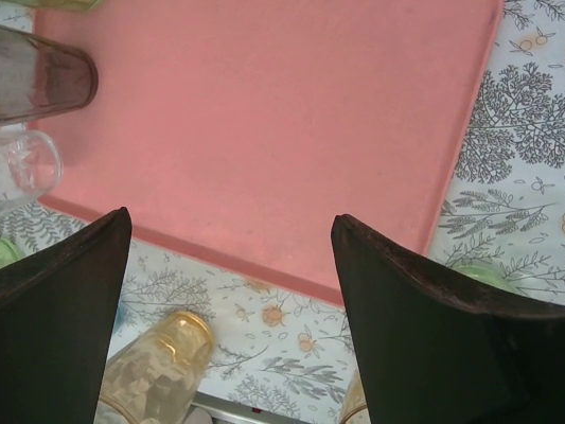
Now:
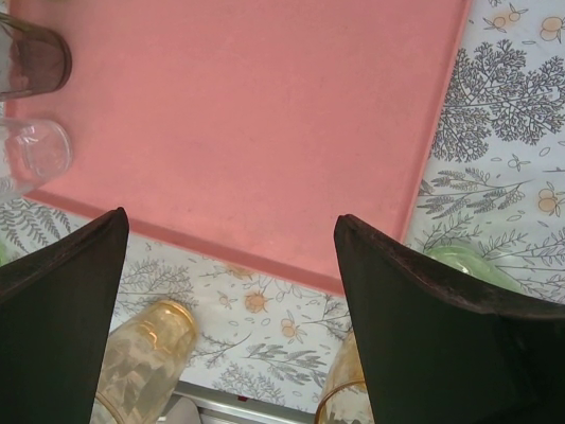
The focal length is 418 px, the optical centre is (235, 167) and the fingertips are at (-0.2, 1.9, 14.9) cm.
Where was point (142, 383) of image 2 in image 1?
[162, 396]
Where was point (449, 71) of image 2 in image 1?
[475, 93]
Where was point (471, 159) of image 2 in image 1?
[494, 180]
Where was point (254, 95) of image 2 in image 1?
[277, 112]
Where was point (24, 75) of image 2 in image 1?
[52, 89]
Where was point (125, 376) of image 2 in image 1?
[146, 390]
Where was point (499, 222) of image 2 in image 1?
[522, 243]
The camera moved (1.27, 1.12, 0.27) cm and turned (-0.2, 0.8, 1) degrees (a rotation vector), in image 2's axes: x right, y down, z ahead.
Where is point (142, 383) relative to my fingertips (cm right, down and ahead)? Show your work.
In image 1: (162, 396)
Lens distortion: small
Without the rotation = (162, 396) rotated by (0.2, -0.8, -1) degrees = (160, 396)
Disparity in x = 160 - 142 = 18 px
Pixels from centre = 160 - 235 = -75 px
Depth = (focal length * move right - pixels from centre * move ahead) / disparity = (418 * 1.27 - (-75) * 0.27) / 18 = (530.86 - (-20.25)) / 18 = 551.11 / 18 = 30.6 cm
Right of the camera = (x - centre x) * depth / focal length = (142 - 235) * 30.6 / 418 = -6.8 cm
Down from the camera = (y - centre y) * depth / focal length = (383 - 167) * 30.6 / 418 = 15.8 cm
Offset = (right, down, depth) - fingertips = (-6.8, 15.8, 30.6) - (-0.2, 1.9, 14.9) = (-6.6, 13.9, 15.7) cm
Would the fingertips close on that exact spot? no
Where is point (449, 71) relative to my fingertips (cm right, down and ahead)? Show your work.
In image 1: (475, 93)
Lens distortion: small
Without the rotation = (475, 93) rotated by (0.2, -0.8, -1) degrees = (466, 88)
Disparity in x = 466 - 449 = 17 px
Pixels from centre = 466 - 235 = 231 px
Depth = (focal length * move right - pixels from centre * move ahead) / disparity = (418 * 1.27 - 231 * 0.27) / 17 = (530.86 - 62.37) / 17 = 468.49 / 17 = 27.6 cm
Right of the camera ≈ 14.3 cm
Down from the camera ≈ -6.4 cm
Offset = (right, down, depth) - fingertips = (14.3, -6.4, 27.6) - (-0.2, 1.9, 14.9) = (14.5, -8.3, 12.7) cm
Would the fingertips close on that exact spot? no
